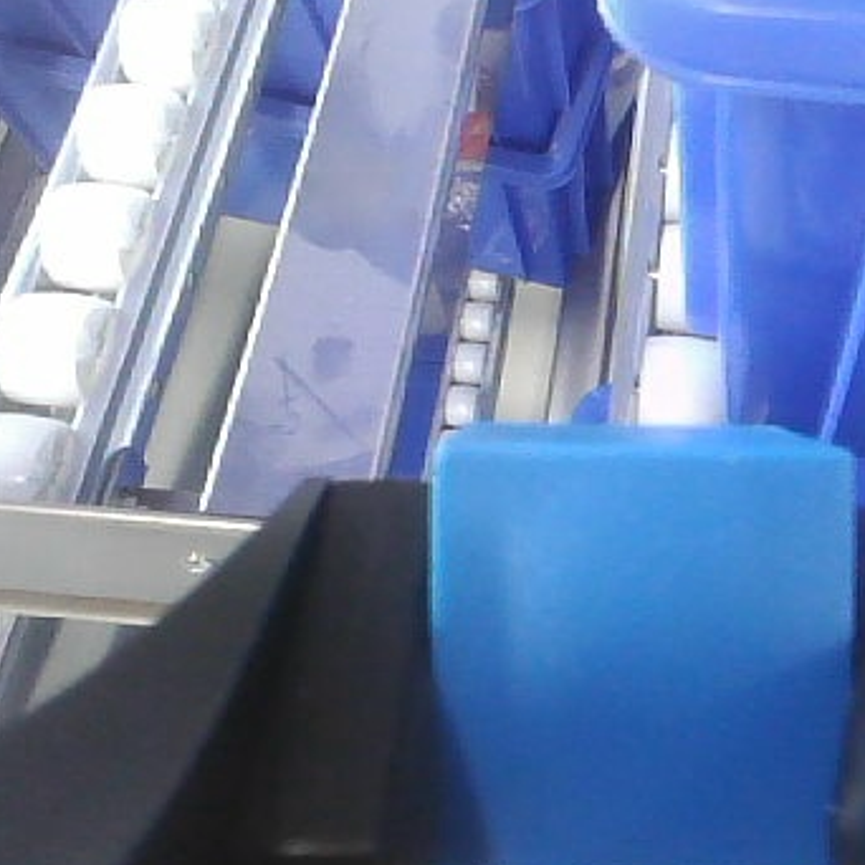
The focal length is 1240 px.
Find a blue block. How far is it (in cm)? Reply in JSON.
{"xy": [641, 588], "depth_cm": 9.8}
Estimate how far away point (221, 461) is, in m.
0.295
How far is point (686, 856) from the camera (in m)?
0.100
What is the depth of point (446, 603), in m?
0.098
